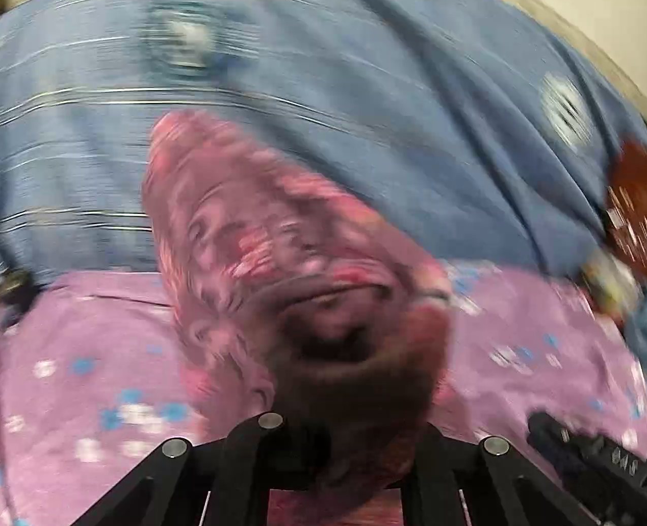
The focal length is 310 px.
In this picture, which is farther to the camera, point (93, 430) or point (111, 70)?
point (111, 70)

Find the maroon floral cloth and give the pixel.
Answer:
(268, 251)

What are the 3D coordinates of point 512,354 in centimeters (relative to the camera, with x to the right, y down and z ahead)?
(23.2, 11.0, 32.2)

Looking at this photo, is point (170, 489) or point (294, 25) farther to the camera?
point (294, 25)

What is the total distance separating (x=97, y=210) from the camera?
0.293 meters

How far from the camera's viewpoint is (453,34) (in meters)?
0.289

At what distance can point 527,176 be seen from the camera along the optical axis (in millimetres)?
358

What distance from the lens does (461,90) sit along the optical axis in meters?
0.302

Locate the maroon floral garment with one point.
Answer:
[299, 271]

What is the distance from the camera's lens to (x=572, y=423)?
0.244 meters

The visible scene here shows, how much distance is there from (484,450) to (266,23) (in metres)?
0.381

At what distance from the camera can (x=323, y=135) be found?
1.027 feet

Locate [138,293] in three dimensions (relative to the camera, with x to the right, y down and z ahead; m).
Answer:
(-0.208, 0.031, 0.308)

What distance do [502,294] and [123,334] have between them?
0.468 meters

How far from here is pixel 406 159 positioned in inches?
13.28

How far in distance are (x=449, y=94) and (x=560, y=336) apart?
1.179 ft

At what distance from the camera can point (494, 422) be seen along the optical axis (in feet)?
0.830

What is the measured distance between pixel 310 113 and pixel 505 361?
0.356 meters

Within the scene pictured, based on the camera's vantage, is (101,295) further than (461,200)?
No
